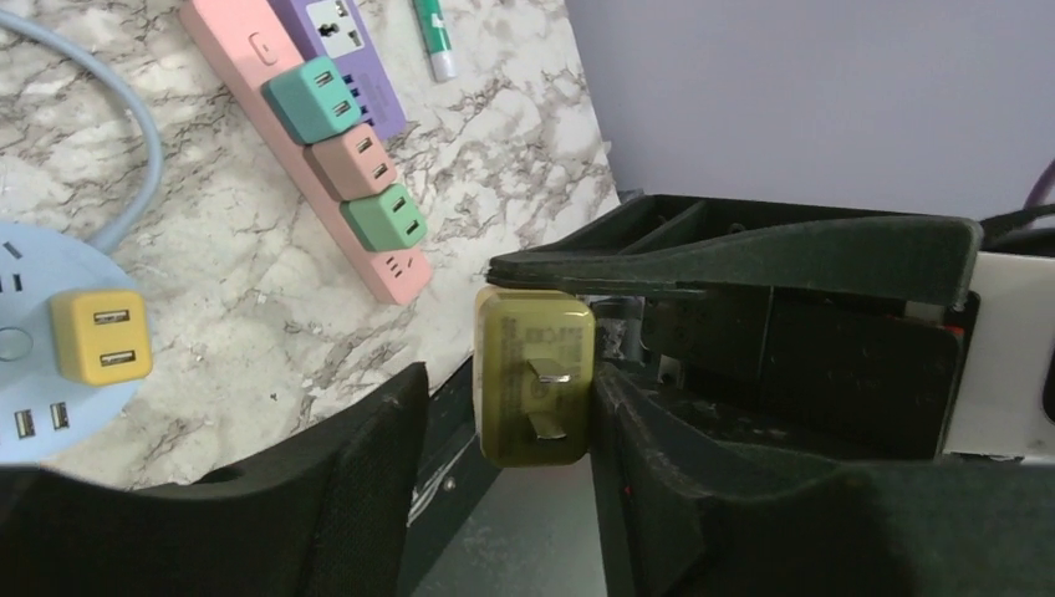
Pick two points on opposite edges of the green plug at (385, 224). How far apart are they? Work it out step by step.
Real size: about 3.8 cm
Edges: (375, 196), (395, 249)
Size in pixels = sqrt((395 - 375)^2 + (249 - 196)^2) = 57 px
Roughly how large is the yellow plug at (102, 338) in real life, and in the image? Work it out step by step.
Real size: about 4.1 cm
Edges: (95, 290), (109, 385)
Size in pixels = sqrt((109 - 95)^2 + (385 - 290)^2) = 96 px
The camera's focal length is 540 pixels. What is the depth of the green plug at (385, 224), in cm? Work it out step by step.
Depth = focal length * real size / size in pixels = 540 * 3.8 / 57 = 36.0 cm
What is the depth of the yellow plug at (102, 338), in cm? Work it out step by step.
Depth = focal length * real size / size in pixels = 540 * 4.1 / 96 = 23.1 cm
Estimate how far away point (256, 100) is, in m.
0.322
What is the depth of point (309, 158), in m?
0.341
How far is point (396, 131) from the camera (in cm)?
39.9
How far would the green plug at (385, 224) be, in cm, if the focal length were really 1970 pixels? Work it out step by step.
Depth = focal length * real size / size in pixels = 1970 * 3.8 / 57 = 131.3 cm
